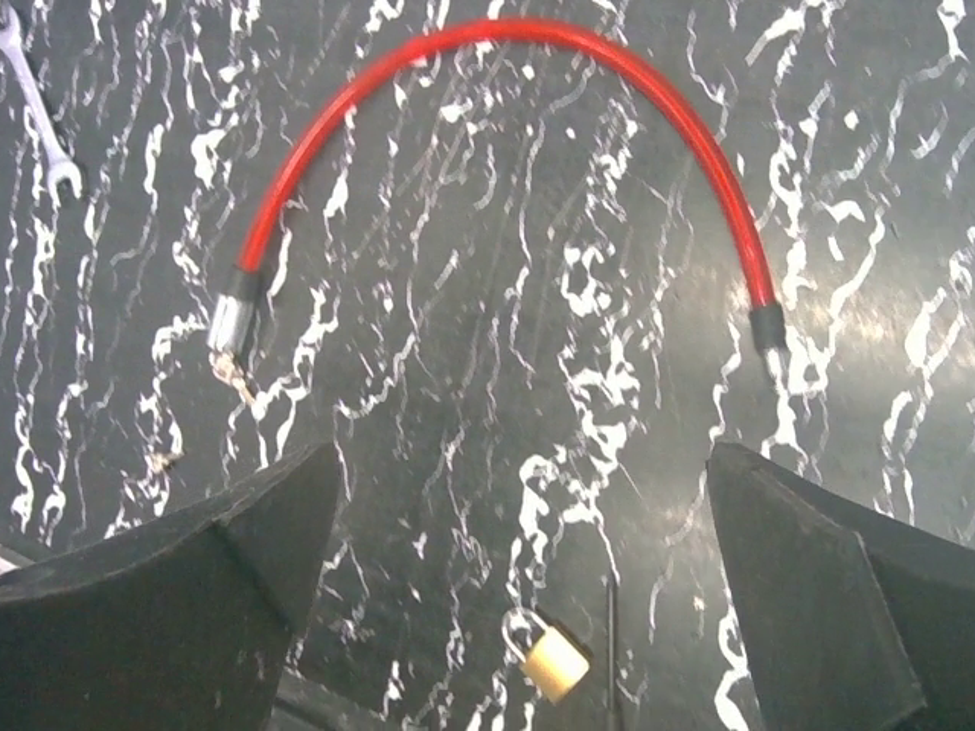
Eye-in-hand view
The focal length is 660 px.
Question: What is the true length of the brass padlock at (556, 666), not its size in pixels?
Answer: 0.060 metres.

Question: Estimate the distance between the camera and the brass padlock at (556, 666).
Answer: Depth: 0.402 metres.

